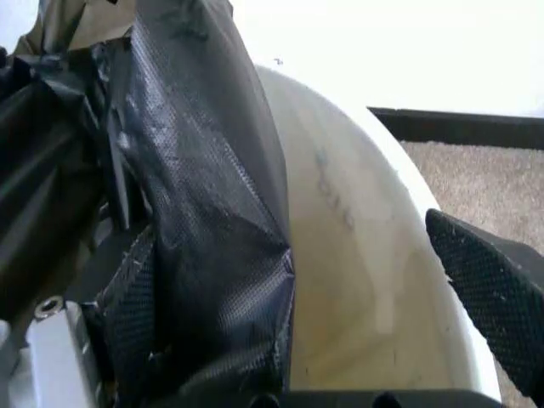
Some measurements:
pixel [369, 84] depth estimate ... 42.5 centimetres.
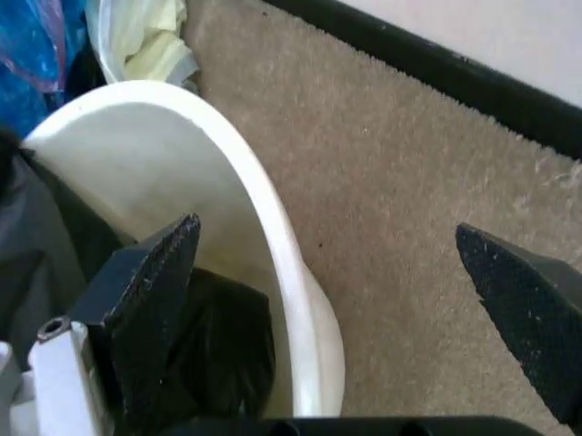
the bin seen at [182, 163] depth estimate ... 19.0 centimetres.
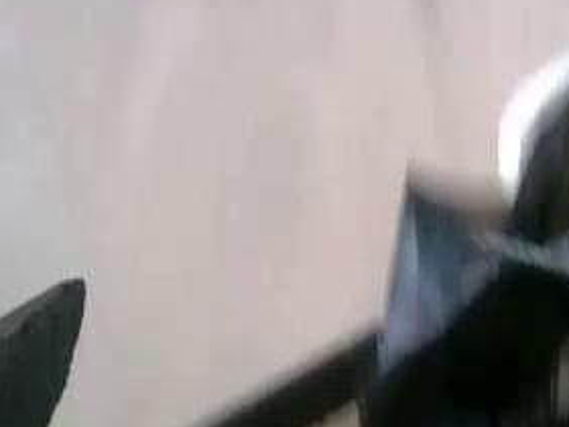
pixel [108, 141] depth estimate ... 48.6 centimetres.
